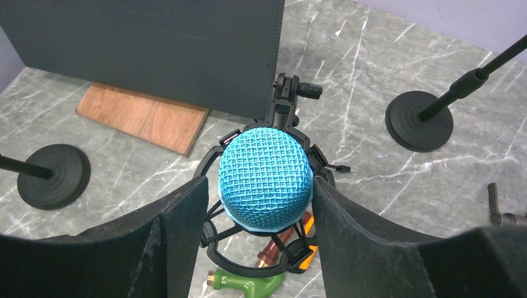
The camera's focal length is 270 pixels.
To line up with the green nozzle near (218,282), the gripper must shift left.
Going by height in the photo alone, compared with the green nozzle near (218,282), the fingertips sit higher.
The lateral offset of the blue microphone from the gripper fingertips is 0.005 meters right.
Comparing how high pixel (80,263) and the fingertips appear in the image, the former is lower.
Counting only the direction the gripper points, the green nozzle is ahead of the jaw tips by 0.015 meters.
